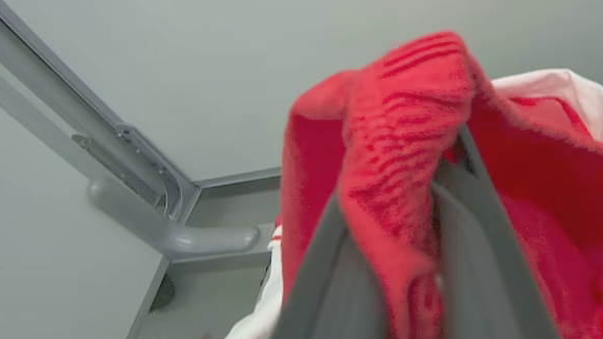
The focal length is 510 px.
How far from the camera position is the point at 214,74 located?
725mm

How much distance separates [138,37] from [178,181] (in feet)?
0.929

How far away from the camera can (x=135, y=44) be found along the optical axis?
71.4cm

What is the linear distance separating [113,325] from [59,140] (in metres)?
0.259

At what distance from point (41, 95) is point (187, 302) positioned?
36.2cm

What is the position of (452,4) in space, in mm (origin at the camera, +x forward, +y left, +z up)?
(539, -173, 189)

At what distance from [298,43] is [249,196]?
1.121 feet

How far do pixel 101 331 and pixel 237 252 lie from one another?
0.635 feet

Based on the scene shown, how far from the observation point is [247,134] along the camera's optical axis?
0.811 m

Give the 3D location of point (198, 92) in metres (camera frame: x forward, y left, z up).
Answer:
(0.763, 0.148, 0.114)

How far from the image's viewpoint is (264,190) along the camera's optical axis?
0.901 meters

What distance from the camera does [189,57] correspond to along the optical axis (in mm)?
710

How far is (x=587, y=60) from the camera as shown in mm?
549

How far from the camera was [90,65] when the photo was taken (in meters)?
0.765

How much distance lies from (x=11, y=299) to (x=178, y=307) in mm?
236

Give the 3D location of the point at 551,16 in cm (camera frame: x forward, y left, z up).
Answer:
(51.5, -28.4, 17.1)

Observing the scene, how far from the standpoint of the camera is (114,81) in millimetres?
783

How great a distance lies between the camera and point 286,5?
23.73 inches
